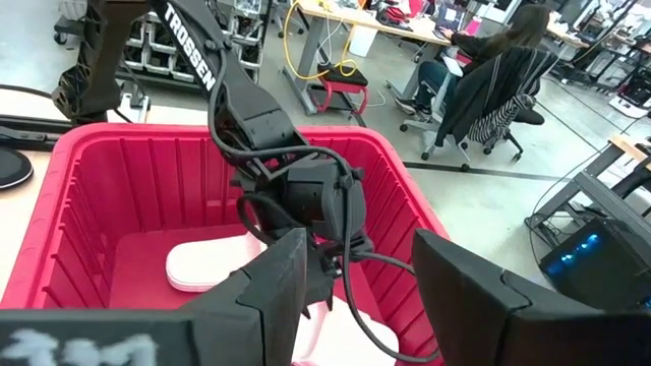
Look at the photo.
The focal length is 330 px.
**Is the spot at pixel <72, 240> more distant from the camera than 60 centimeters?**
No.

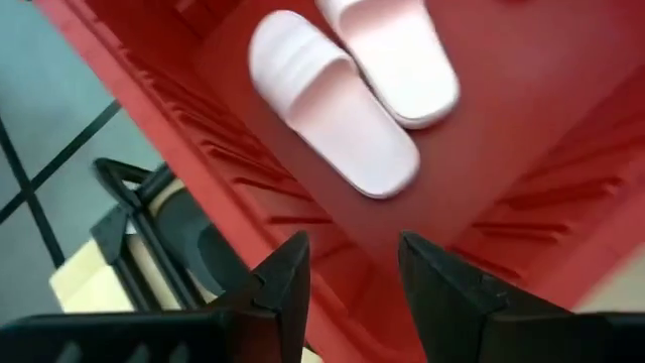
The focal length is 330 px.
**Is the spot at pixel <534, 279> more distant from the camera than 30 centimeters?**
No.

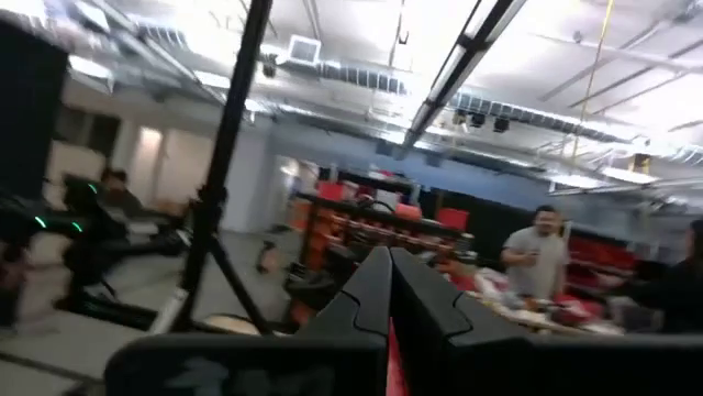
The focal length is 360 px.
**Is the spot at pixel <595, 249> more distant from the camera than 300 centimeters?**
Yes.

